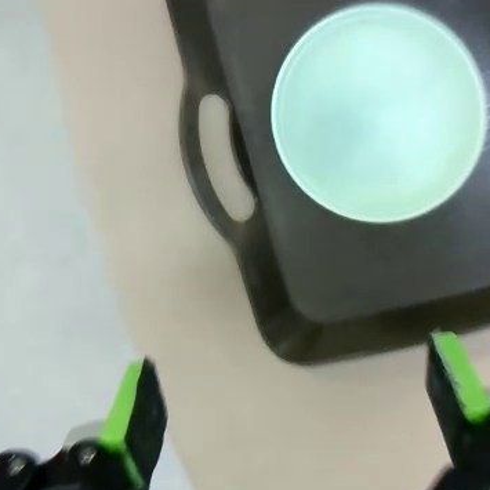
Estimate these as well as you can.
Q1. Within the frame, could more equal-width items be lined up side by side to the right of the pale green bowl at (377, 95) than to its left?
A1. No.

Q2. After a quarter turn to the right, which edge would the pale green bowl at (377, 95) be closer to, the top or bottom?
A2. Bottom.

